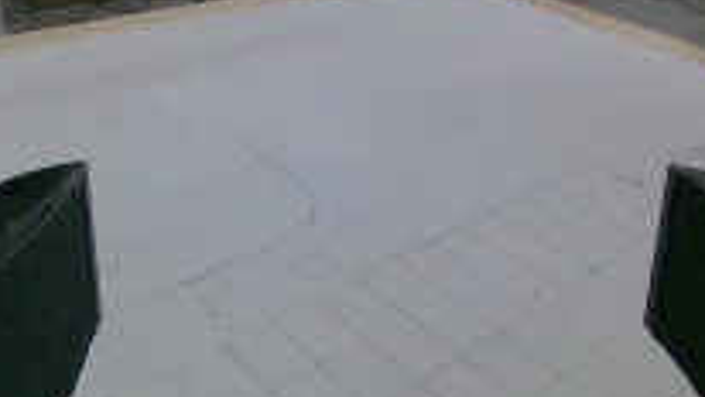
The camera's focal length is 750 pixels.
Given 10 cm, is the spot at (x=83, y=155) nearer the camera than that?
no

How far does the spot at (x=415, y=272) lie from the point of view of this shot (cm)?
27.9 cm

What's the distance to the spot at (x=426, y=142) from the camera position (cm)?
36.9 cm

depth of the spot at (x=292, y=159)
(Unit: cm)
33.9 cm

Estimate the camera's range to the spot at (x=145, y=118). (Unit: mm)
357 mm

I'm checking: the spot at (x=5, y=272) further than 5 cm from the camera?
yes

